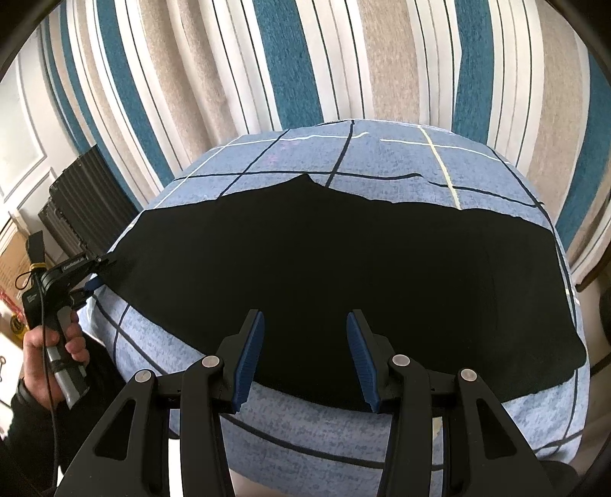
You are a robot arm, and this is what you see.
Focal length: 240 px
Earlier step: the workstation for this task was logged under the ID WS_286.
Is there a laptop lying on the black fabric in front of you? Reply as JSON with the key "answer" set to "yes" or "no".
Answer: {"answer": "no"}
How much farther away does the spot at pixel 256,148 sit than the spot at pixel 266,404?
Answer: The distance from the camera to the spot at pixel 256,148 minus the distance to the spot at pixel 266,404 comes out to 31.8 centimeters.
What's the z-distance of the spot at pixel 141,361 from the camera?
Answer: Measured from the camera, the spot at pixel 141,361 is 18.4 centimeters away.
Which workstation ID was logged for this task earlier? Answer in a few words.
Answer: WS_286
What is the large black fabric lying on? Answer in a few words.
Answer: a blue cover with crossing lines
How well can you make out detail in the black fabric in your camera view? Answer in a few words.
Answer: poorly, it looks almost solid black
